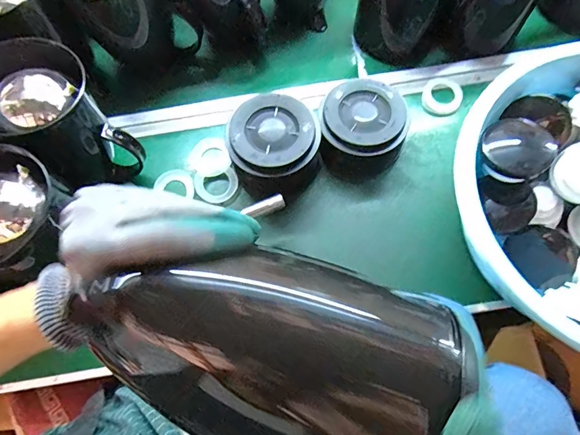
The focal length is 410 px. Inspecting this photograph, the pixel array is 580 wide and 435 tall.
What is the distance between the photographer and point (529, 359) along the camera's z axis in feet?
1.67

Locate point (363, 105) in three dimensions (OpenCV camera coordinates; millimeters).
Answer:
(101, -153, 556)

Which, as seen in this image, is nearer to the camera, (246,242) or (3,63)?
(246,242)

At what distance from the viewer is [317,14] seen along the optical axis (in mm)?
661

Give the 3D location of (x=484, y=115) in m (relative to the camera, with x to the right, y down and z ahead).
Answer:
(0.218, -0.115, 0.456)

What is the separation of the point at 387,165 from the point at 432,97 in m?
0.13

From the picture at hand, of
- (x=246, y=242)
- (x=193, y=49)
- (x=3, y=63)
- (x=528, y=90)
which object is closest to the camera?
(x=246, y=242)

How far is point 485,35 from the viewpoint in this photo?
0.61m

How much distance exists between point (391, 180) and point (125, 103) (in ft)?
1.57

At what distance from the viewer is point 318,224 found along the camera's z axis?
1.870 ft

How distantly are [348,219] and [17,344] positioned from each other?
40.9 cm

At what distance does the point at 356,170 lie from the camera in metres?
0.59

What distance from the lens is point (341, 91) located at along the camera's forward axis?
560 mm

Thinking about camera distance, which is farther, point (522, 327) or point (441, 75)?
point (441, 75)

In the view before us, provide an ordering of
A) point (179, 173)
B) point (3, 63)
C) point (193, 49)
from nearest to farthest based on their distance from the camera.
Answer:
point (3, 63)
point (179, 173)
point (193, 49)

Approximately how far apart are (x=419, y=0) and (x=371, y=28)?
8.6 centimetres

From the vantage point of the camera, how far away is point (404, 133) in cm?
54.1

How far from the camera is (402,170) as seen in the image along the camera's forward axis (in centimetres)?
58.7

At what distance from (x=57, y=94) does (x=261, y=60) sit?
0.33 meters

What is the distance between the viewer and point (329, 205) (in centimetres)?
57.8

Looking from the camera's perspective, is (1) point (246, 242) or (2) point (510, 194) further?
(2) point (510, 194)

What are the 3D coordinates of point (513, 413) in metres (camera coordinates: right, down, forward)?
(0.197, 0.172, 0.358)

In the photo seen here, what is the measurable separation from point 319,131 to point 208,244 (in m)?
0.33
